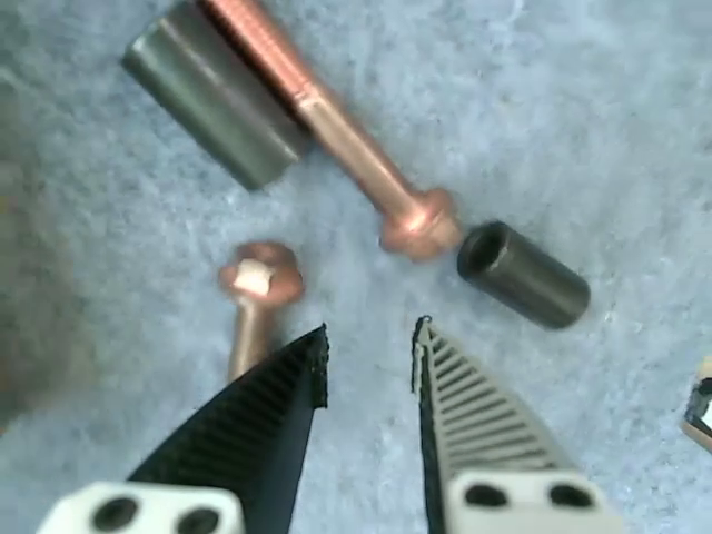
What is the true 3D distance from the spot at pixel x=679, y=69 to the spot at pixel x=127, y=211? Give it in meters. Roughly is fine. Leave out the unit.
0.14
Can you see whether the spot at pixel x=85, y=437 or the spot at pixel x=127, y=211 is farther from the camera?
spot at pixel x=85, y=437
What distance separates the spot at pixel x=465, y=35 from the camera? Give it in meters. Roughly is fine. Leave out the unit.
0.11
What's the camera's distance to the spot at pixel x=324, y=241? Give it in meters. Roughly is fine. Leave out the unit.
0.13
